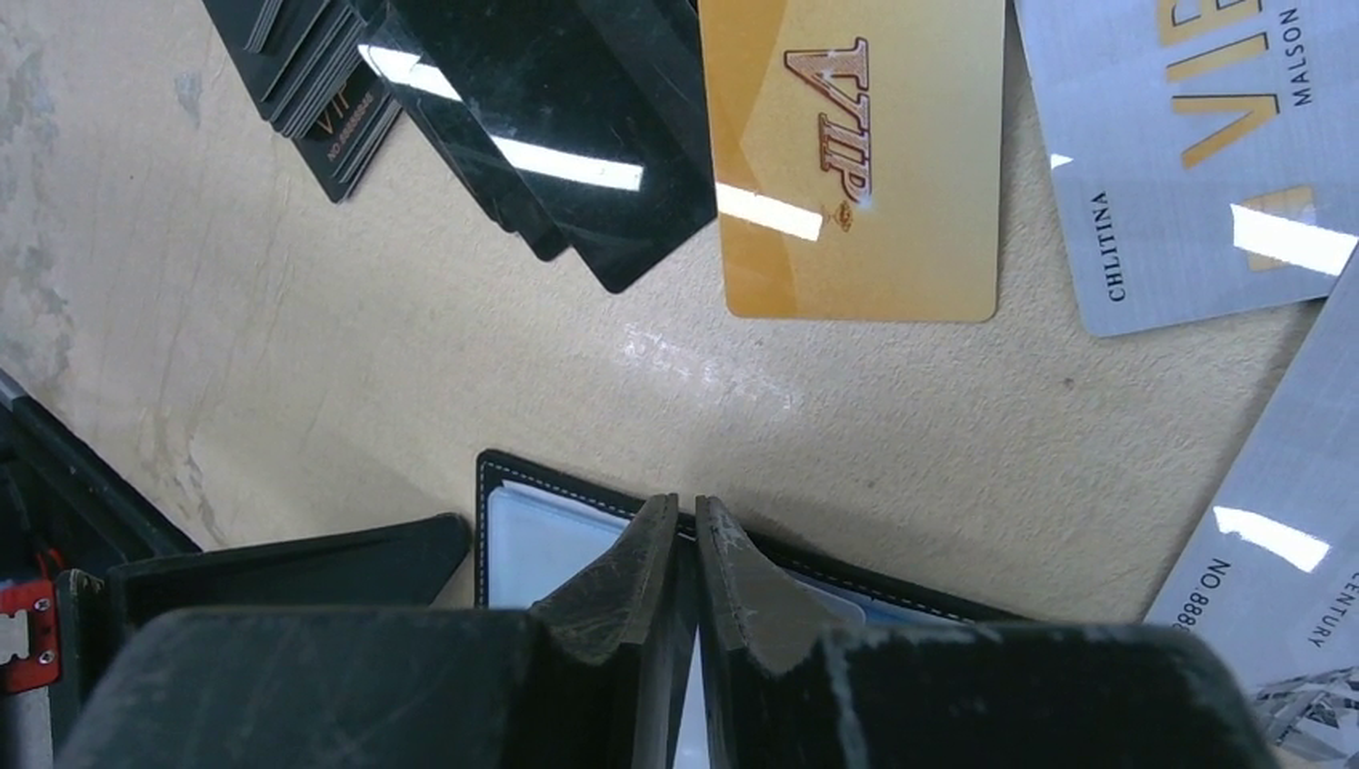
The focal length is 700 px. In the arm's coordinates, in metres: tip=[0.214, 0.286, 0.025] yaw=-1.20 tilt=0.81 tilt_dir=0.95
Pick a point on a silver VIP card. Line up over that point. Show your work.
Silver VIP card: at (1196, 92)
Where the gripper would land: (718, 497)
Error right in the picture ≈ 0.083 m
Error up in the picture ≈ 0.078 m
Picture right, in the arm's axes = (cos(yaw), sin(yaw)) = (cos(-1.20), sin(-1.20)) = (0.362, -0.932)
Picture up, in the arm's axes = (-sin(yaw), cos(yaw)) = (0.932, 0.362)
Move = error right * picture right + error up * picture up = 0.083 * (0.362, -0.932) + 0.078 * (0.932, 0.362) = (0.103, -0.049) m
New position = tip + move = (0.214, 0.286) + (0.103, -0.049) = (0.317, 0.237) m
Distance to move = sqrt(0.103^2 + (-0.049)^2) = 0.114 m
Lined up before moving (within 0.02 m)? 0.114 >= 0.02, so no
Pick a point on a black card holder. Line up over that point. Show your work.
Black card holder: at (502, 468)
Where the gripper would land: (718, 497)
Error right in the picture ≈ -0.066 m
Error up in the picture ≈ -0.001 m
Picture right, in the arm's axes = (cos(yaw), sin(yaw)) = (cos(-1.20), sin(-1.20)) = (0.362, -0.932)
Picture up, in the arm's axes = (-sin(yaw), cos(yaw)) = (0.932, 0.362)
Move = error right * picture right + error up * picture up = -0.066 * (0.362, -0.932) + (-0.001) * (0.932, 0.362) = (-0.025, 0.061) m
New position = tip + move = (0.214, 0.286) + (-0.025, 0.061) = (0.189, 0.347) m
Distance to move = sqrt((-0.025)^2 + 0.061^2) = 0.066 m
Lined up before moving (within 0.02 m)? 0.066 >= 0.02, so no
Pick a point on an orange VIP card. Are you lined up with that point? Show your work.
Orange VIP card: at (851, 80)
Where the gripper would land: (718, 497)
Error right in the picture ≈ 0.032 m
Error up in the picture ≈ 0.085 m
Picture right, in the arm's axes = (cos(yaw), sin(yaw)) = (cos(-1.20), sin(-1.20)) = (0.362, -0.932)
Picture up, in the arm's axes = (-sin(yaw), cos(yaw)) = (0.932, 0.362)
Move = error right * picture right + error up * picture up = 0.032 * (0.362, -0.932) + 0.085 * (0.932, 0.362) = (0.091, 0.001) m
New position = tip + move = (0.214, 0.286) + (0.091, 0.001) = (0.305, 0.287) m
Distance to move = sqrt(0.091^2 + 0.001^2) = 0.091 m
Lined up (within 0.02 m)? 0.091 >= 0.02, so no
